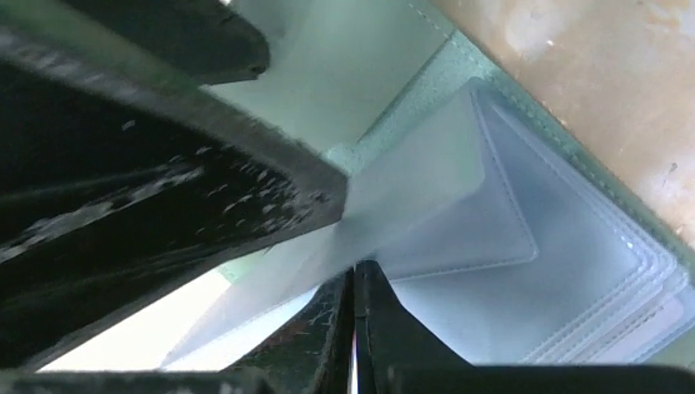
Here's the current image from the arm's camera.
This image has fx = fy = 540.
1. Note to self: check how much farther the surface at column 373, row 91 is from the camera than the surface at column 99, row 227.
67 mm
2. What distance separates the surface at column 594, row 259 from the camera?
135 mm
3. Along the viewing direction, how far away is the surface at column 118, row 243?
93 mm
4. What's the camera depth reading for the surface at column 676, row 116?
122 mm
